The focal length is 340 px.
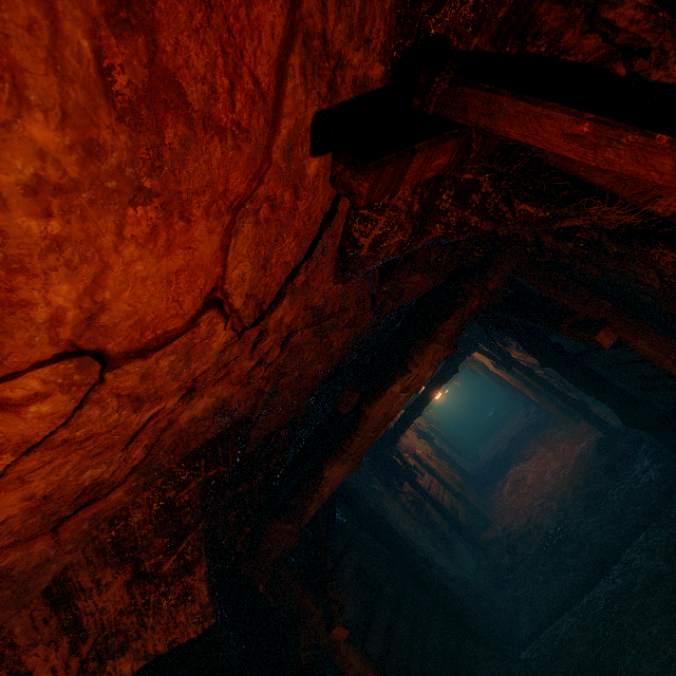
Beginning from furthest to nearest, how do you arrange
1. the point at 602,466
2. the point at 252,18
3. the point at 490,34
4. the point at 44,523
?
the point at 602,466
the point at 44,523
the point at 490,34
the point at 252,18

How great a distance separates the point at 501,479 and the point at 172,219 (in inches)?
587

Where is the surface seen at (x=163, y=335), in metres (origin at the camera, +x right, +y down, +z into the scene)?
(-0.72, -0.01, 1.38)

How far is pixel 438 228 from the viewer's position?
92.0 inches

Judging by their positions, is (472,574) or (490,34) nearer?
(490,34)

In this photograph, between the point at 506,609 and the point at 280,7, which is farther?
the point at 506,609

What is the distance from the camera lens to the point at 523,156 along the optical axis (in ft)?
6.00

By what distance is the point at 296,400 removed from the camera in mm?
3488

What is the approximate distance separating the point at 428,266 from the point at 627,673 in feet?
17.1

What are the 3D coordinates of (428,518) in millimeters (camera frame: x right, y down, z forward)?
(2490, 4966, 9320)

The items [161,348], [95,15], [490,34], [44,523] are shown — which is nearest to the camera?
[95,15]

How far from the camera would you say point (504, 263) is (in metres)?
3.03

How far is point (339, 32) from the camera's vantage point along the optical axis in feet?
4.13

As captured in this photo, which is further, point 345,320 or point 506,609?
point 506,609

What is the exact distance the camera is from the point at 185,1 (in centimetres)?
84

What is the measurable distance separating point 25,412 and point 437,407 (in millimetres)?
30721

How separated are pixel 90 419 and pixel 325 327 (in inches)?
71.7

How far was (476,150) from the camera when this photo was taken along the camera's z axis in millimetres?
1604

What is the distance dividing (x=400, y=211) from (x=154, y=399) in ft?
5.90

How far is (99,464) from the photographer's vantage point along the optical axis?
1.74m

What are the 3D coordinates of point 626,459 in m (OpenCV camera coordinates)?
(5.95, 2.51, 6.96)

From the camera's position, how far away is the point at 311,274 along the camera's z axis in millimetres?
2188

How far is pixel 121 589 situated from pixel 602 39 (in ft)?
14.6
